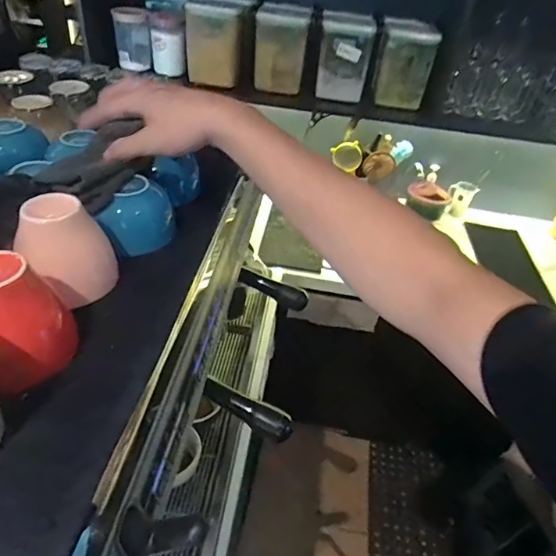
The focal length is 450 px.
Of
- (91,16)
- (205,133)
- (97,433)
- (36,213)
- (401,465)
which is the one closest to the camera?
(97,433)

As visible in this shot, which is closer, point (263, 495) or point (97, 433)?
point (97, 433)

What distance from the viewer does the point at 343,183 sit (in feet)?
1.26

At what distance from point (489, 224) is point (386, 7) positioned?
80.7 cm

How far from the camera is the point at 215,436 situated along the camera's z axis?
26.21 inches

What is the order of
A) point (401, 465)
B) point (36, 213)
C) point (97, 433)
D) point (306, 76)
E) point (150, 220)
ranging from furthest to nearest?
point (401, 465), point (306, 76), point (150, 220), point (36, 213), point (97, 433)

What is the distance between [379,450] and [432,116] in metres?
1.19

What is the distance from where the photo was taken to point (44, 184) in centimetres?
42.2

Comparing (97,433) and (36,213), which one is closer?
(97,433)

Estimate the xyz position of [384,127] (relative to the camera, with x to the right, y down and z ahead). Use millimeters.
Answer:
(362, -510, 1515)

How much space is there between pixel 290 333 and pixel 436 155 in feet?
2.77

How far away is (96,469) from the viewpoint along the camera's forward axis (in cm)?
28.8

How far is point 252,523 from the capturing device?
1.39 meters

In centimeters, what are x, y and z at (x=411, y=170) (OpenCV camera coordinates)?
(45.4, -36.4, 151.4)

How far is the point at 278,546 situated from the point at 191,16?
154.5 centimetres

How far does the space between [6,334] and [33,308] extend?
26 mm

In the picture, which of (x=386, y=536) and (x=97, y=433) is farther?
(x=386, y=536)

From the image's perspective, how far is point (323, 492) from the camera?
1.53m

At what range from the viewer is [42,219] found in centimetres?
36.7

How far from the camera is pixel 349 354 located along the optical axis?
163.7 centimetres

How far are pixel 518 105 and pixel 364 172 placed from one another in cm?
49.7

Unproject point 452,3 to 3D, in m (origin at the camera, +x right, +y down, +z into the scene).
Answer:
(0.427, -0.671, 1.091)

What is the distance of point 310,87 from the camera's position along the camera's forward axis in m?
1.27
